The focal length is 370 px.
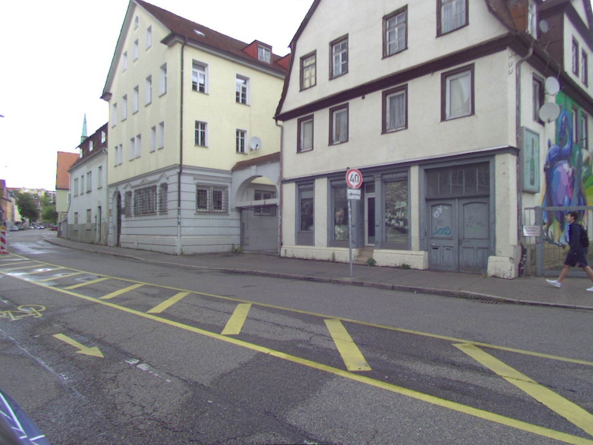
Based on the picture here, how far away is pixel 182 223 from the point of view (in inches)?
758

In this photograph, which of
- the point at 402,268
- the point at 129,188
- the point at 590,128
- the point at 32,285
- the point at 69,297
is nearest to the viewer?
the point at 69,297

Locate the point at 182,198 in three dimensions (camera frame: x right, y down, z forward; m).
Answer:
(-5.94, -1.18, 19.26)

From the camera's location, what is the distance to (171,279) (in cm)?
1108

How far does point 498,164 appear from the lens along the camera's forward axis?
10.6 m

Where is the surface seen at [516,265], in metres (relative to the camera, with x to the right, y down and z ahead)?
(6.13, 1.16, 10.24)

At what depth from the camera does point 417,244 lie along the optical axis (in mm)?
12522

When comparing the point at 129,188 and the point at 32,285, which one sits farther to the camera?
the point at 129,188

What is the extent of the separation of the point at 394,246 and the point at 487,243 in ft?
10.3

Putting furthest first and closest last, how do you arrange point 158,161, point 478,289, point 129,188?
point 129,188, point 158,161, point 478,289

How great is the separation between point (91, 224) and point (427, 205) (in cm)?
2890

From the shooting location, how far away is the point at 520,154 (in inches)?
422

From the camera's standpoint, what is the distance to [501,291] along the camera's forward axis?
8727 millimetres

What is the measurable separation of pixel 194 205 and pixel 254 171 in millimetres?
3598

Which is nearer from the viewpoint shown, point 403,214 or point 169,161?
point 403,214

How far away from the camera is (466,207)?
37.9 ft

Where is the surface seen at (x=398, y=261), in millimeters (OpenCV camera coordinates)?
(3558, 1309, 12859)

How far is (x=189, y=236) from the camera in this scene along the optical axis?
19.5 m

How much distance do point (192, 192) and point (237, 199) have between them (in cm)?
257

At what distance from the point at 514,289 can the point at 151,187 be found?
18900 mm

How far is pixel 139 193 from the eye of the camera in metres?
23.3

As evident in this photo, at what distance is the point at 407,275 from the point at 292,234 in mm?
6858
